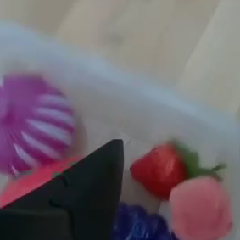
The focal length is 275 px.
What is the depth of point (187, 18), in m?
0.21
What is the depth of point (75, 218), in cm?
6.1
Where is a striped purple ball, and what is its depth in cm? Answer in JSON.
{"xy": [23, 123], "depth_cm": 13.3}
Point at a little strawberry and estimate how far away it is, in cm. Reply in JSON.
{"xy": [161, 169], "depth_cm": 14.6}
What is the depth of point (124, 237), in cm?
12.6
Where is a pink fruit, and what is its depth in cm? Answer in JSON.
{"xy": [199, 210], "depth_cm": 12.8}
